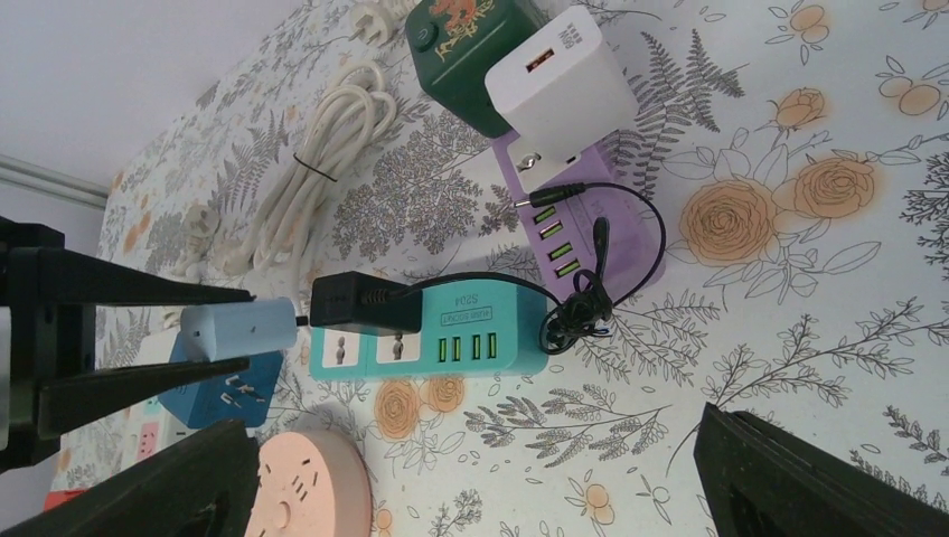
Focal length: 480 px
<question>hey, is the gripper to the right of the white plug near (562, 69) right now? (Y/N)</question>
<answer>N</answer>
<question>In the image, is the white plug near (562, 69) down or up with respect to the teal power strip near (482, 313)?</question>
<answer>up</answer>
